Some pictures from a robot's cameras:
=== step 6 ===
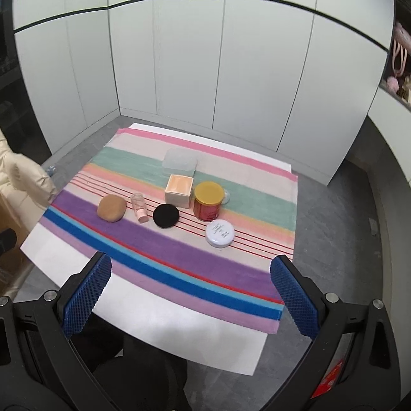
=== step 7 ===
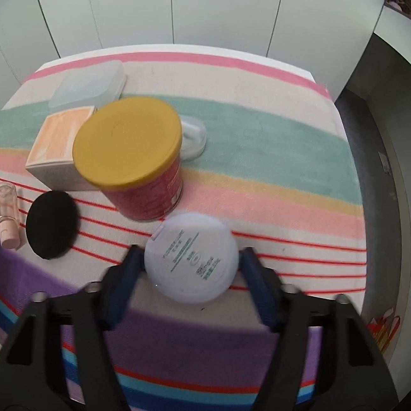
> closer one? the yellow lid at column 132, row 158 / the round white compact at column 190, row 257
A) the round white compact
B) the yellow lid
B
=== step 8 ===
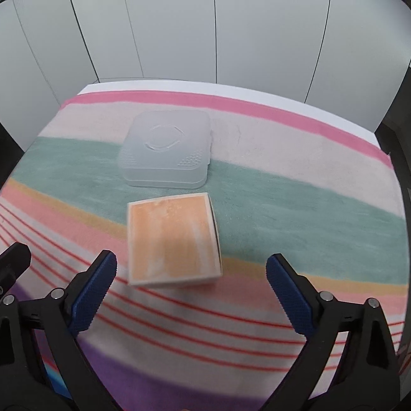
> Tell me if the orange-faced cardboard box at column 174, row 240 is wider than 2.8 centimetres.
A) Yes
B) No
A
